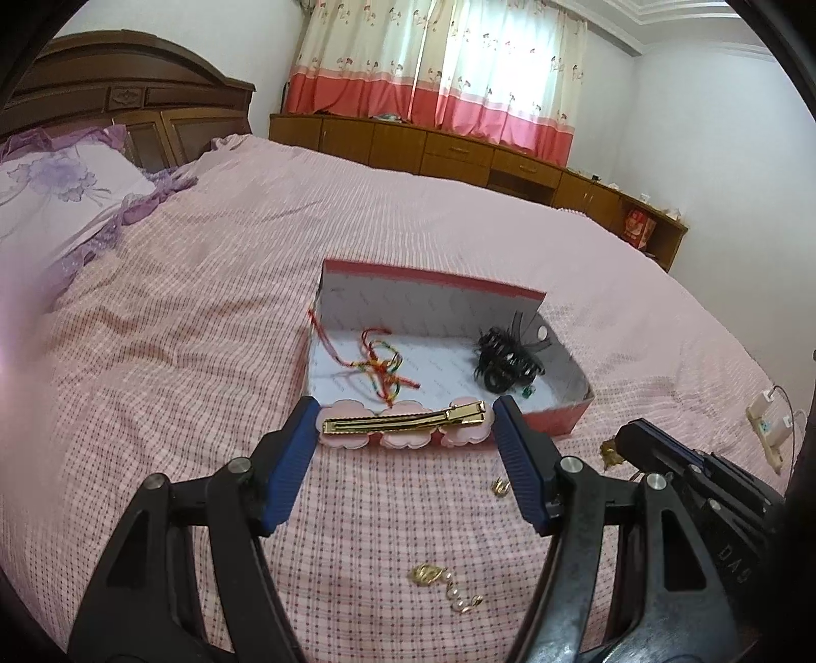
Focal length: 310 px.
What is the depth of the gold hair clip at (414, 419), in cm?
11.2
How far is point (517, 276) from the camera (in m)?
0.560
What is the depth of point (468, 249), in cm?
62.5
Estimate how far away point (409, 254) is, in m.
0.536
